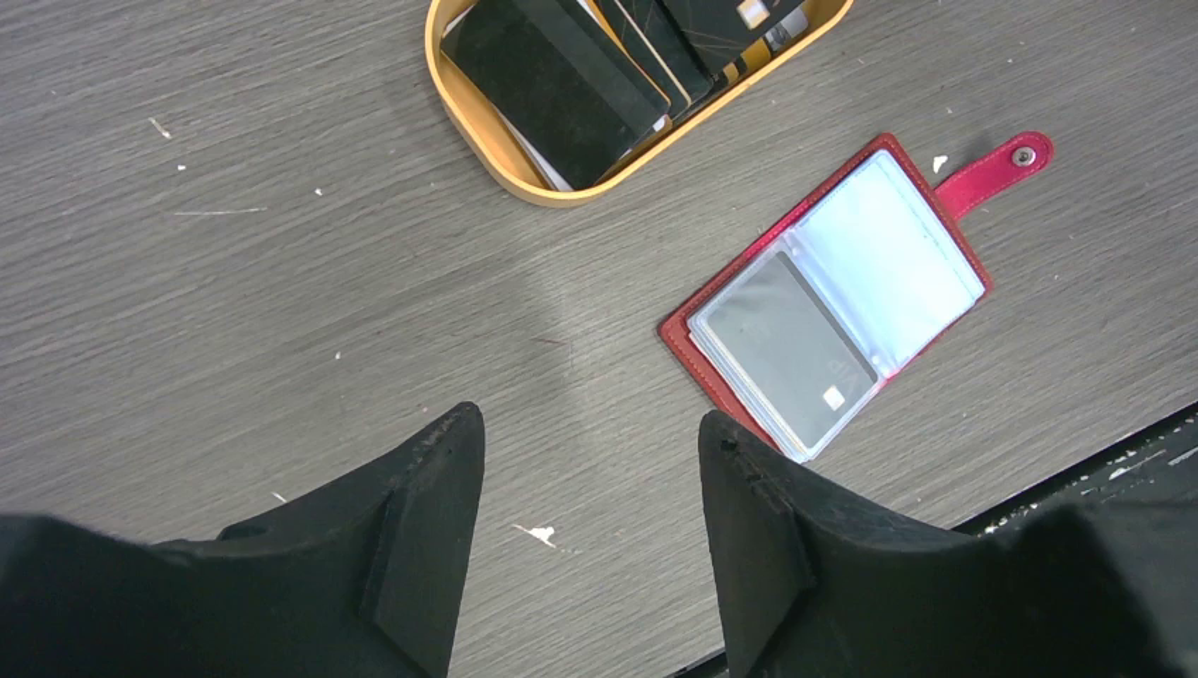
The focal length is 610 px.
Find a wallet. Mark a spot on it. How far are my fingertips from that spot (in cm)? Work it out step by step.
Where the fingertips would meet: pixel (588, 416), depth ≈ 14.9 cm
Wallet: pixel (859, 278), depth ≈ 30.6 cm
Ahead = object depth − fingertip depth = 30.6 − 14.9 = 15.7 cm
Right of the fingertips ≈ 13.4 cm
Down from the fingertips ≈ -5.0 cm
Straight-line distance = √(ahead² + right² + down²) = √(15.7² + 13.4² + (-5.0)²) = 21.2 cm
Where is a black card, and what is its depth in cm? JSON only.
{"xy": [530, 48], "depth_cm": 25.1}
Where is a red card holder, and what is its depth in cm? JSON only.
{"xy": [1020, 156], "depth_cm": 30.0}
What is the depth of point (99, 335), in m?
0.258
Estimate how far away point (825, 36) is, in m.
0.302
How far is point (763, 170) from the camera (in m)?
0.302
